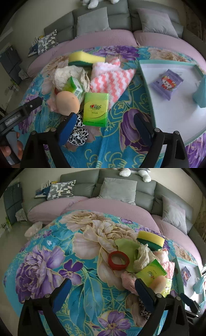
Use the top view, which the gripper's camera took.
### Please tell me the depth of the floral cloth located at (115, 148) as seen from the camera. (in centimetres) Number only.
11.8

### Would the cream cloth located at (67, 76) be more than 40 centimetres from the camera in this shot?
no

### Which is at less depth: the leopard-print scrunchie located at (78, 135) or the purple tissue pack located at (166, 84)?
leopard-print scrunchie

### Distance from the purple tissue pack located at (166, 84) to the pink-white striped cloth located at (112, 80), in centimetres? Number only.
14.0

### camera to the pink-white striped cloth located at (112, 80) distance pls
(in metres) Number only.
0.174

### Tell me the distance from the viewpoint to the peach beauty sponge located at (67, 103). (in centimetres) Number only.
12.3

